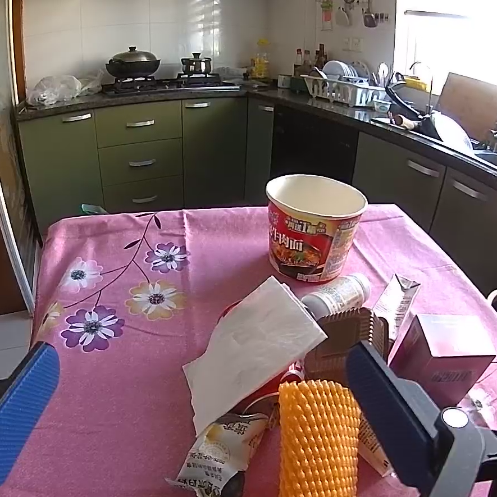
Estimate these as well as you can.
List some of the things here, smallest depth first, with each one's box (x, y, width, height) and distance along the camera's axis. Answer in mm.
- pink box: [390, 314, 106, 94]; 224 mm
- red can: [218, 301, 86, 115]; 239 mm
- brown plastic tray: [304, 308, 85, 77]; 248 mm
- white paper napkin: [183, 276, 143, 160]; 276 mm
- white plastic bottle: [301, 273, 70, 47]; 353 mm
- instant noodle cup: [266, 175, 101, 108]; 381 mm
- white dish rack: [302, 75, 87, 33]; 1398 mm
- black wok: [106, 47, 54, 32]; 1731 mm

